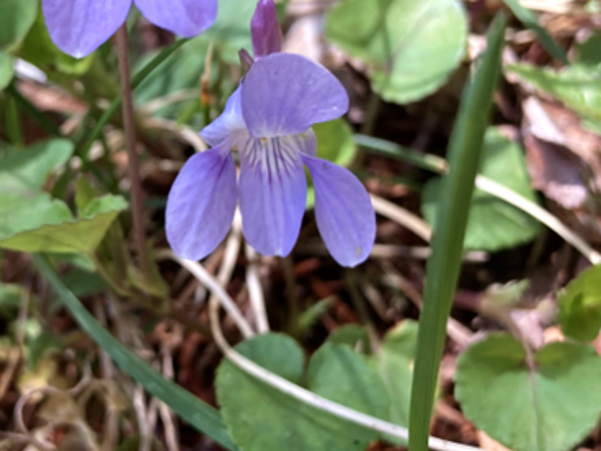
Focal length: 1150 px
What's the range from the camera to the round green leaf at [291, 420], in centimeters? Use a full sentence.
The round green leaf at [291, 420] appears at a camera distance of 9.9 cm.
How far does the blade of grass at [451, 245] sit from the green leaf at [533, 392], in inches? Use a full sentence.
The straight-line distance between the green leaf at [533, 392] and the blade of grass at [451, 245] is 0.9 in.
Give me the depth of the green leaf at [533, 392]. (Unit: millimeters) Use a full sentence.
From where the picture was taken, the green leaf at [533, 392] is about 98 mm away.
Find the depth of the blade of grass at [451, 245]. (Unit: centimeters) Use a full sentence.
Along the camera's viewing axis, the blade of grass at [451, 245] is 8.2 cm out.
